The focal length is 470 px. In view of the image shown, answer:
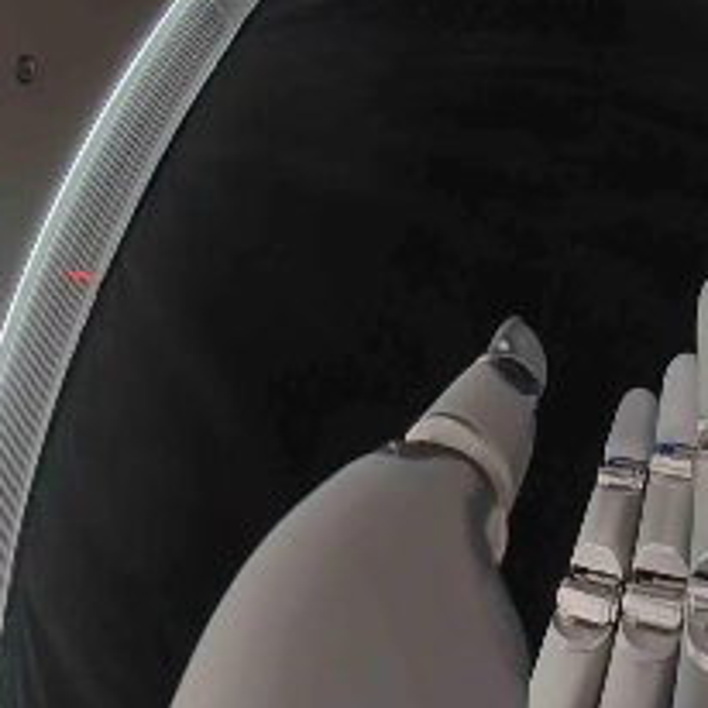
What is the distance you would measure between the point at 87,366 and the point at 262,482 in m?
0.704

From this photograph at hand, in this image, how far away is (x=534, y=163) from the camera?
2.227ft

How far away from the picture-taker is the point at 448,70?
33.51 inches

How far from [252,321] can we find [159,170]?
2.266 feet

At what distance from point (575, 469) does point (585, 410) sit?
0.202 ft

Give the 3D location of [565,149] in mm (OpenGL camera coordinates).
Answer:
(306, 269, -661)

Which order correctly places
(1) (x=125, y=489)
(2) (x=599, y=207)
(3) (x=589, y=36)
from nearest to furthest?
(2) (x=599, y=207) → (3) (x=589, y=36) → (1) (x=125, y=489)

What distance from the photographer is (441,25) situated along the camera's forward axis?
92.2cm

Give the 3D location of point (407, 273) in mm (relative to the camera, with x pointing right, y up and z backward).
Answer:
(78, 99, -717)

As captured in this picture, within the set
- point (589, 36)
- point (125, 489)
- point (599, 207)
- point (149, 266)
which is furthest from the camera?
point (149, 266)

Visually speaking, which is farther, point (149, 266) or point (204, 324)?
point (149, 266)

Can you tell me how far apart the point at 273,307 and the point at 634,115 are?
2.120 ft

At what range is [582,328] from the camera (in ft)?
1.812

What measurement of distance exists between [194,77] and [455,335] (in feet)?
3.828

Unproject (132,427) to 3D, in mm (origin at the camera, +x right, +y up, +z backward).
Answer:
(-468, -101, -947)

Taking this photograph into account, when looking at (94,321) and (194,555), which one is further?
(94,321)

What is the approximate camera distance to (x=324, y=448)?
682 mm

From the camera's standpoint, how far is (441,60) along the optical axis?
2.869ft

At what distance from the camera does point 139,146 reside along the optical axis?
1.290 meters

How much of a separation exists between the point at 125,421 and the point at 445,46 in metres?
0.881

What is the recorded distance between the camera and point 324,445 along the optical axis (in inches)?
26.92

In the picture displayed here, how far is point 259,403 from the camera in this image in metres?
0.777

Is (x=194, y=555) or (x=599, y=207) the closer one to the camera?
(x=599, y=207)
